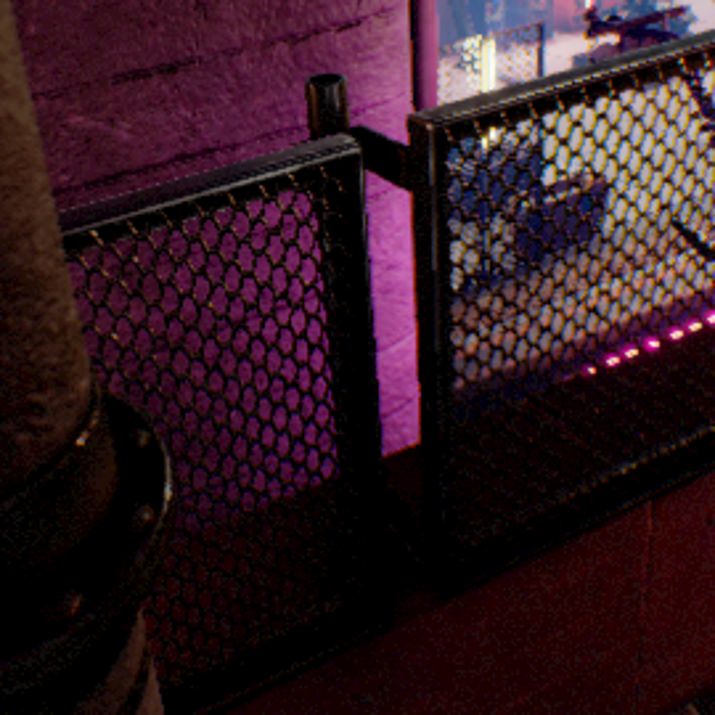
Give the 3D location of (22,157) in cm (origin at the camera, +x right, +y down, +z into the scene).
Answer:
(-19, -11, 45)

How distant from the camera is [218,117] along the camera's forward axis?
313cm

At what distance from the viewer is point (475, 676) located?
8.40ft

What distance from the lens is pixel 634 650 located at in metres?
2.93

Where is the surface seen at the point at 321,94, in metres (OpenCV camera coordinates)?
(-0.07, -0.52, 1.60)

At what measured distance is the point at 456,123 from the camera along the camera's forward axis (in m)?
1.55

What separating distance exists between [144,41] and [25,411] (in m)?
2.66

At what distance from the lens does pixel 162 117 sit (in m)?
3.01

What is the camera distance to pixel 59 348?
1.69 ft

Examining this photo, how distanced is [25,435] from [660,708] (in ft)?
10.0

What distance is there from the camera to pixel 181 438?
3.81 meters

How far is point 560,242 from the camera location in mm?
18001

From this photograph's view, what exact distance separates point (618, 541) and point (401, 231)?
1.77 meters

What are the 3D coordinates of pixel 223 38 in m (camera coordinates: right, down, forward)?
(-0.49, -1.19, 2.98)

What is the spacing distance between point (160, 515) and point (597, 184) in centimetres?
1819

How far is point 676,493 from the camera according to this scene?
2.66 metres
